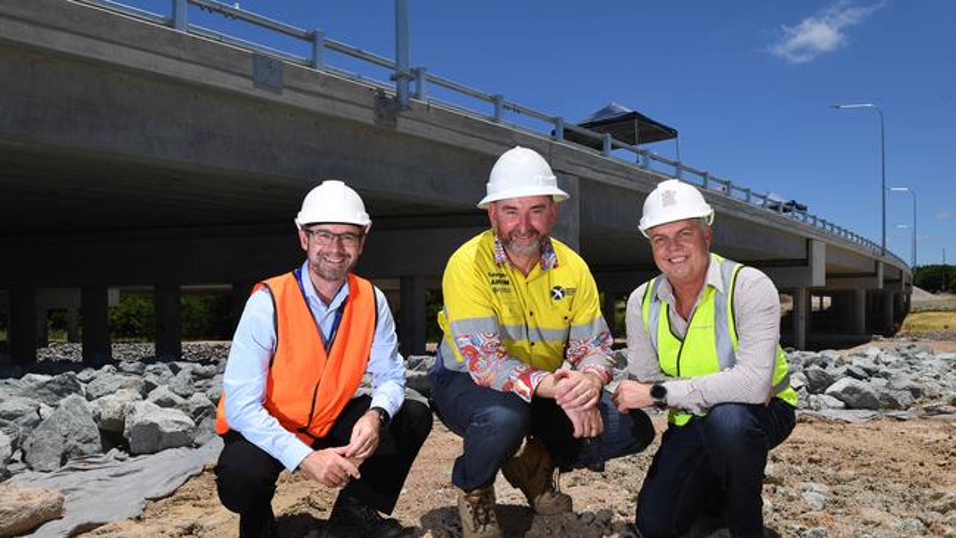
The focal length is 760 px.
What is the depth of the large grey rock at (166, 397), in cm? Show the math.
Edge pixels: (152, 390), (182, 404)
True size ≈ 29.3 cm
Apparent size = √((182 − 152)² + (404 − 390)²) = 33 px
Distance = focal length × true size / apparent size = 760 × 29.3 / 33 = 674.8 cm
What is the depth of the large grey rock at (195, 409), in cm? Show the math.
Edge pixels: (188, 398), (211, 419)
True size ≈ 26.4 cm
Apparent size = √((211 − 188)² + (419 − 398)²) = 31 px
Distance = focal length × true size / apparent size = 760 × 26.4 / 31 = 647.2 cm
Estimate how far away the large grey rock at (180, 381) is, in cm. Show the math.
Edge pixels: (185, 367), (185, 397)
True size ≈ 30.5 cm
Apparent size = 397 − 367 = 30 px
Distance = focal length × true size / apparent size = 760 × 30.5 / 30 = 772.7 cm
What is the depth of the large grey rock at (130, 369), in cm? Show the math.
Edge pixels: (117, 366), (145, 368)
True size ≈ 34.9 cm
Apparent size = √((145 − 117)² + (368 − 366)²) = 28 px
Distance = focal length × true size / apparent size = 760 × 34.9 / 28 = 947.3 cm
